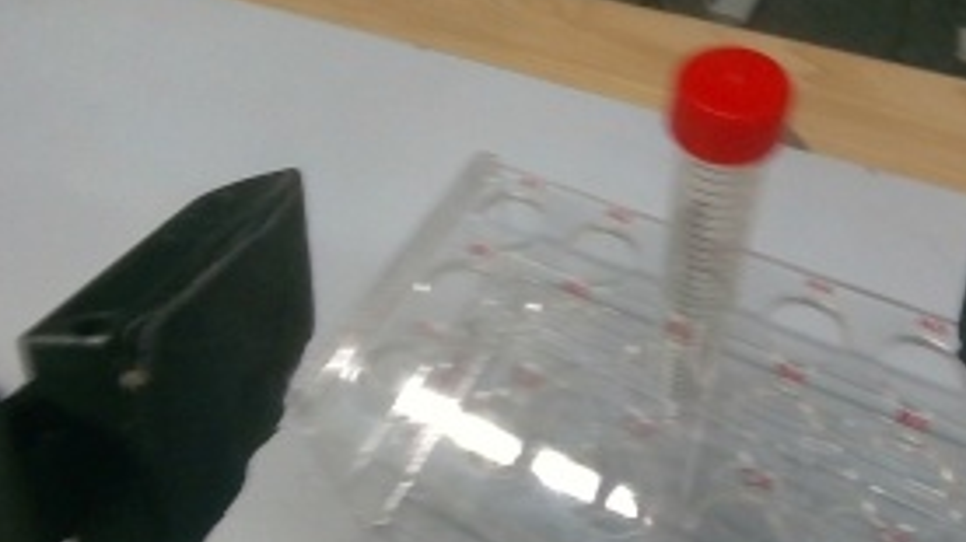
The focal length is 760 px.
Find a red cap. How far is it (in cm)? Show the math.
Position in the image: (733, 92)
Opposite edges: (673, 104), (785, 104)
Size in the image = 785 - 673 = 112 px
Real size ≈ 1.9 cm
Depth = focal length × real size / size in the image = 760 × 1.9 / 112 = 12.9 cm
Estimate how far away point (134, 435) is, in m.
0.061
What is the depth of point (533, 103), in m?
0.322
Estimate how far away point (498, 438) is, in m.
0.147
